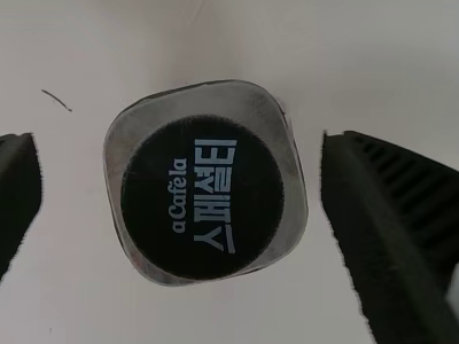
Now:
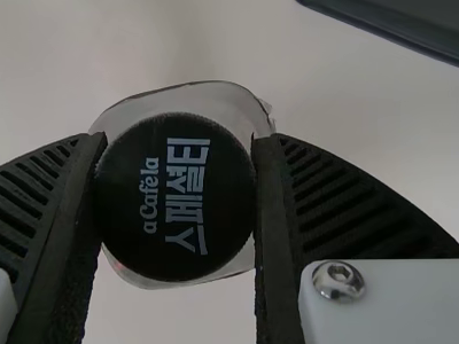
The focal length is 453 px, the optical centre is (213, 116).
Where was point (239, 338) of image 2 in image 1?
[272, 325]
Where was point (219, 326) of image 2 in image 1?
[250, 310]
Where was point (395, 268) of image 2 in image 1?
on the gripper
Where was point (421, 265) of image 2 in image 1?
on the gripper
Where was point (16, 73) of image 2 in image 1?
out of view
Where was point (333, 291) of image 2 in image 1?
on the gripper
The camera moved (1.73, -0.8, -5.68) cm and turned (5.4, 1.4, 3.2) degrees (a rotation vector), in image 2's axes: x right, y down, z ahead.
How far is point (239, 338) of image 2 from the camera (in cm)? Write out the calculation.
In image 1: (272, 325)
Lens distortion: small
Without the rotation = (272, 325) rotated by (-5.4, -1.4, -3.2) degrees = (277, 375)
Shift in x = 277 - 239 = 38 px
Pixels from centre = 277 - 213 = 64 px
Depth = (focal length * move right - pixels from centre * move ahead) / shift = (453 * 1.73 - 64 * (-5.68)) / 38 = (783.69 - (-363.52)) / 38 = 1147.21 / 38 = 30.2 cm
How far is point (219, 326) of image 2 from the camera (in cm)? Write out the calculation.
In image 1: (250, 310)
Lens distortion: small
Without the rotation = (250, 310) rotated by (-5.4, -1.4, -3.2) degrees = (253, 360)
Shift in x = 253 - 219 = 34 px
Pixels from centre = 253 - 213 = 40 px
Depth = (focal length * move right - pixels from centre * move ahead) / shift = (453 * 1.73 - 40 * (-5.68)) / 34 = (783.69 - (-227.2)) / 34 = 1010.89 / 34 = 29.7 cm
